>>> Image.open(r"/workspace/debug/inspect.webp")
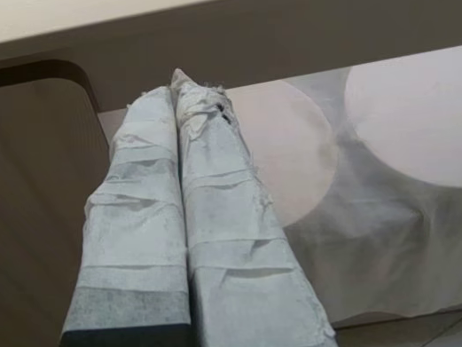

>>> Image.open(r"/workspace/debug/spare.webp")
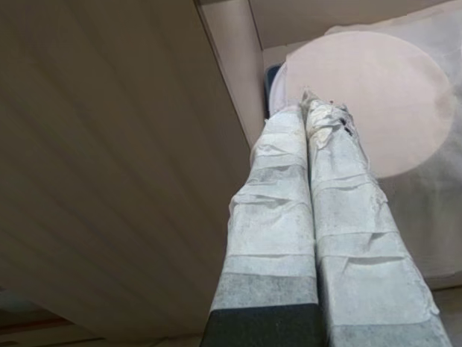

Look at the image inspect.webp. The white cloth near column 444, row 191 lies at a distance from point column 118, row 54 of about 508 mm.
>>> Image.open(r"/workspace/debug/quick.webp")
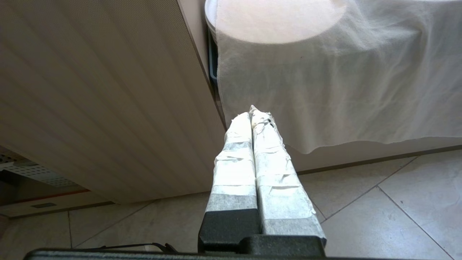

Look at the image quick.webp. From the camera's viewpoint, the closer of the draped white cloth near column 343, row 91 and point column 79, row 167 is the draped white cloth near column 343, row 91.
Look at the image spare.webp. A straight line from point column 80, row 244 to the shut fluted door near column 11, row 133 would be 230 mm long.
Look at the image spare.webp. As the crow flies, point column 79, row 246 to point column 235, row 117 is 301 mm.
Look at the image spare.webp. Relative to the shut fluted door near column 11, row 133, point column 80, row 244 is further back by 198 mm.
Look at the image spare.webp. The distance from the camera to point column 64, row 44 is 306 mm.
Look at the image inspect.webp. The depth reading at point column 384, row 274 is 809 mm.
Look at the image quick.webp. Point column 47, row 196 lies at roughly 711 mm from the camera.
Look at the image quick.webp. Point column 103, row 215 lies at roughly 747 mm from the camera.
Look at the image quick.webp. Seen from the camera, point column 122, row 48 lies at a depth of 272 mm.
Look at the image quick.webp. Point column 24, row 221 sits 778 mm from the camera.
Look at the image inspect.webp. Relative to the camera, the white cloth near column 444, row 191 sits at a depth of 727 mm.
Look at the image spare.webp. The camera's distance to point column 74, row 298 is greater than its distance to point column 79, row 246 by 160 mm.
